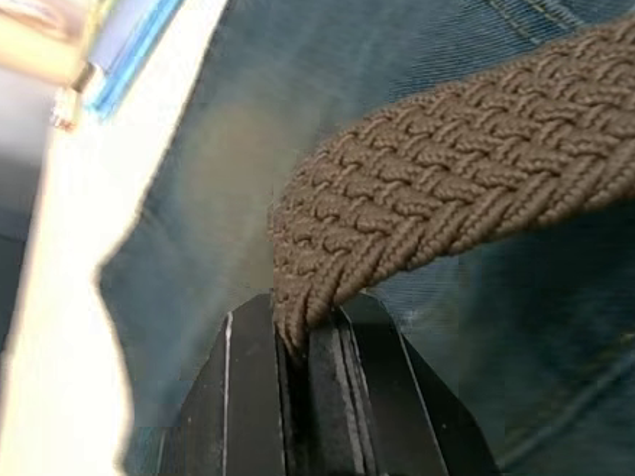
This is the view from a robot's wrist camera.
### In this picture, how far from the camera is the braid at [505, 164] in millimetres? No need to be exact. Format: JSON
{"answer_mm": 71}

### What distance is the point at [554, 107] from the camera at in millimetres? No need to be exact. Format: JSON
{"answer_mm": 73}

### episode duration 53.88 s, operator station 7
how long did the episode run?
The episode ran for 53.88 s.

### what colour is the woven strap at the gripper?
brown

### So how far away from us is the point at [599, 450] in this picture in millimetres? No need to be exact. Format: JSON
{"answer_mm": 108}

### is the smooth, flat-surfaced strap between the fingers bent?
It's bent near the fingers, but the strap has a braided texture, not a smooth one.

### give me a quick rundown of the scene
Dark gripper fingers at the bottom are at the end of a brown braided strap that runs off to the right. Behind it is dark blue denim fabric on a pale surface. A few blurry items, including something light blue, are at the top left.

